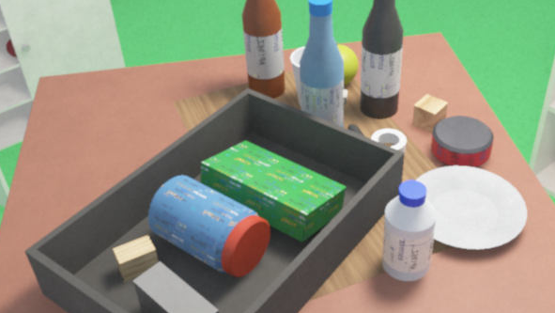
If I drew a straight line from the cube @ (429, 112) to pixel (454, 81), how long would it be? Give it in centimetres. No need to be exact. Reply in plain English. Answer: The cube @ (429, 112) and pixel (454, 81) sit about 15 centimetres from each other.
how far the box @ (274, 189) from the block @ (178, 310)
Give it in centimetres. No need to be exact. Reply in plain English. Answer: The segment joining the box @ (274, 189) and the block @ (178, 310) has a length of 20 centimetres.
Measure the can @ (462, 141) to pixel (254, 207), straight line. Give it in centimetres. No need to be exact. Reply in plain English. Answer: A string stretched from the can @ (462, 141) to pixel (254, 207) would measure 31 centimetres.
